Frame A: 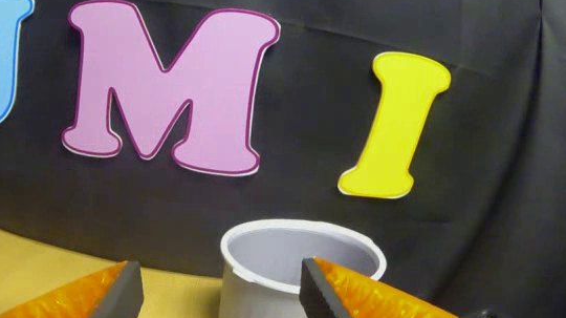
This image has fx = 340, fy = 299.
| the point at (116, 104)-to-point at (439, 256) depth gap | 24.0 cm. |
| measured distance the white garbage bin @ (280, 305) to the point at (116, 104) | 41.5 cm. |
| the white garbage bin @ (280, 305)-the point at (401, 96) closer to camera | The white garbage bin @ (280, 305). |
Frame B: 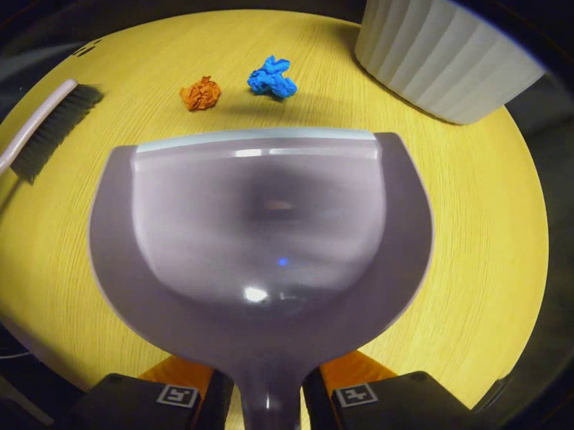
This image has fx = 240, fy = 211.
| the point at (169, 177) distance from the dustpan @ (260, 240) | 8.7 cm. |
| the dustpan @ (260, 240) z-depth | 15.0 cm. |
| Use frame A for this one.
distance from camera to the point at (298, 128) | 54.9 cm. |
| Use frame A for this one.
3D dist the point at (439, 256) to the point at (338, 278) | 72.5 cm. |
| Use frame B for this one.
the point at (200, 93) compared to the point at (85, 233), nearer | The point at (85, 233). |
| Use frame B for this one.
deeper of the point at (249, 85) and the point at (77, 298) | The point at (249, 85). |
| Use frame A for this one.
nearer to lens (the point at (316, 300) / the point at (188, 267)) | The point at (316, 300). |
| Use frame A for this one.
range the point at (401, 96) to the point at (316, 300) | 50.4 cm. |
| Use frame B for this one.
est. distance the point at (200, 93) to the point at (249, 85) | 5.3 cm. |
